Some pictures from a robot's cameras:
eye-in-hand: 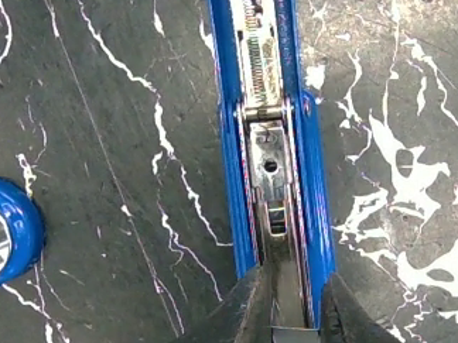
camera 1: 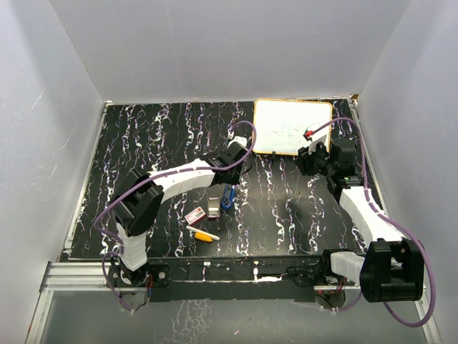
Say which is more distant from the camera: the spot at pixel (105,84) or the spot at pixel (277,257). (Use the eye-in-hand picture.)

the spot at pixel (105,84)

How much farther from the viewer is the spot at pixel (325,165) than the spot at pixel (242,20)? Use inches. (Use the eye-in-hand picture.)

1.0 in

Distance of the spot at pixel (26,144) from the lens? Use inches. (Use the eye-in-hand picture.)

7.8 in

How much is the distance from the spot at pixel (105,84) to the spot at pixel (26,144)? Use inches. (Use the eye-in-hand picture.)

1.4 in

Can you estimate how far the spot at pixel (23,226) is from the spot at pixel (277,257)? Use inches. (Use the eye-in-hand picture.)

3.5 in

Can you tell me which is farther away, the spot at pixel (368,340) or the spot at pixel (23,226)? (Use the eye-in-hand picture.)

the spot at pixel (23,226)

